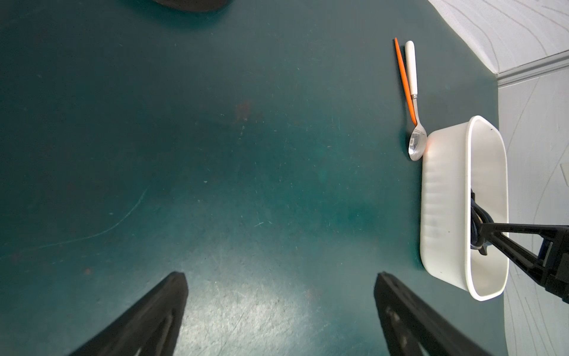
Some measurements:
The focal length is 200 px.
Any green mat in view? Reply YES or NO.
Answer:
YES
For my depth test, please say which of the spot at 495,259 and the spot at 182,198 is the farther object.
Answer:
the spot at 495,259
